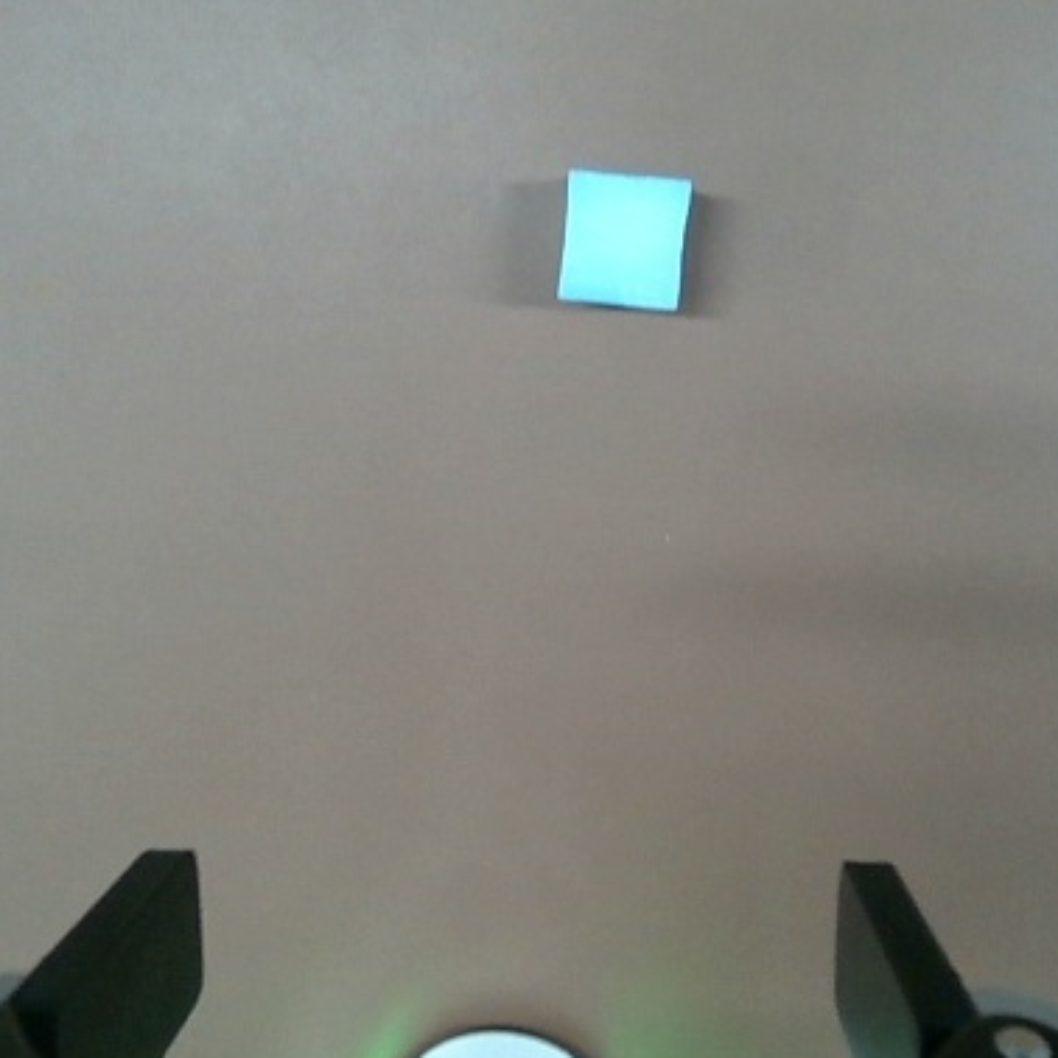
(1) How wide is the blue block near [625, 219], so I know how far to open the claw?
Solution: 5.5 centimeters
